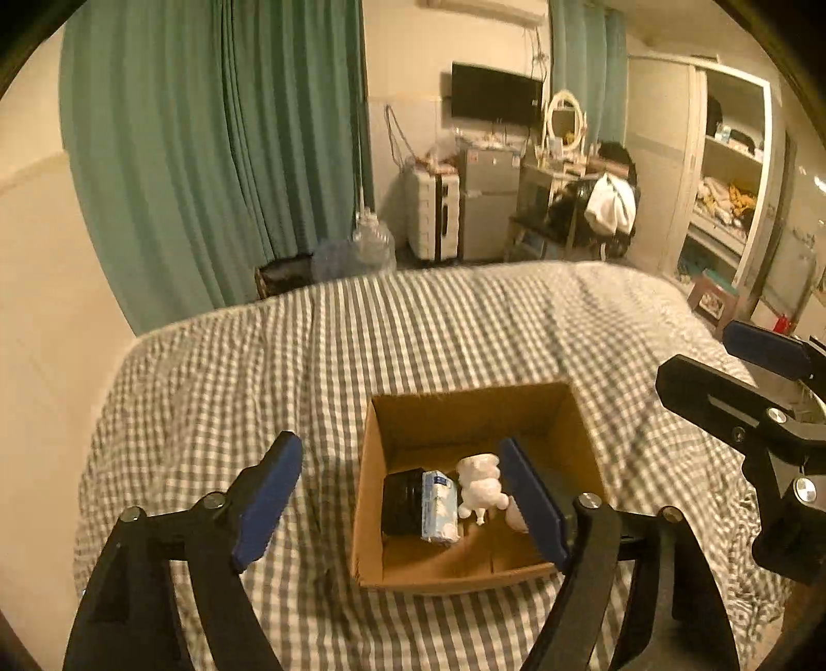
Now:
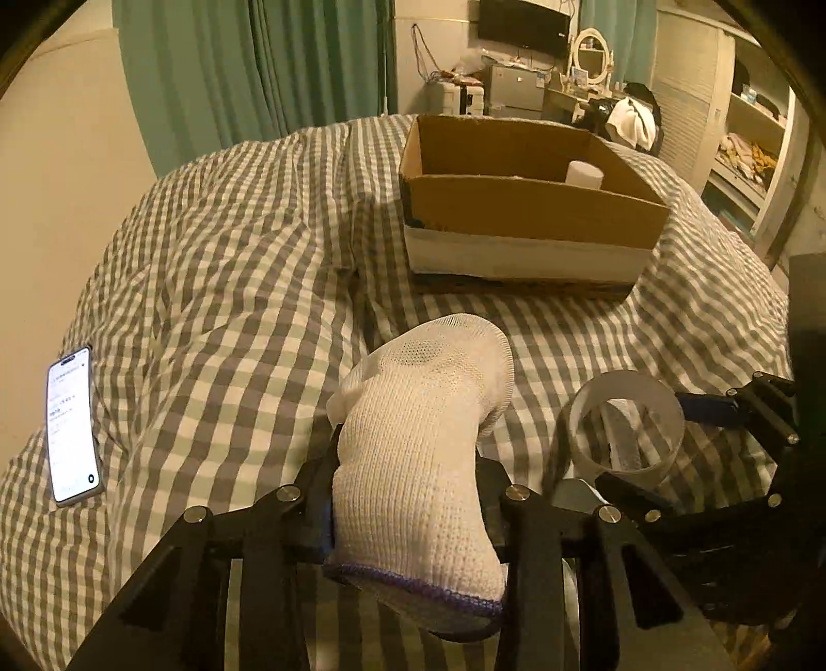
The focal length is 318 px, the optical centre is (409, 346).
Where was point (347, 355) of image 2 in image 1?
[333, 663]
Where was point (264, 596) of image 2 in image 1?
on the gripper
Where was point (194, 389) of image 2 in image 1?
out of view
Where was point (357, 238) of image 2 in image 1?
[325, 532]
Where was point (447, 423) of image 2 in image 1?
out of view
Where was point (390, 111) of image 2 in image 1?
[366, 206]
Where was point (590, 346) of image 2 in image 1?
[519, 625]
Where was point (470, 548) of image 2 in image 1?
out of view
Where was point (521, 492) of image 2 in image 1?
on the gripper
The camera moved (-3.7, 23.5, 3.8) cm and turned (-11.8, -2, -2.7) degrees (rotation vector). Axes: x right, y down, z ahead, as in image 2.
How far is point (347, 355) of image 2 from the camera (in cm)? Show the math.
Same point in image 1: (333, 663)
Lens distortion: too large to triangulate
Estimated depth ≈ 18.6 cm
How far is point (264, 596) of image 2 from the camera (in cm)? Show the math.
Same point in image 1: it moves with the camera, so can't triangulate
Estimated depth ≈ 4.1 cm
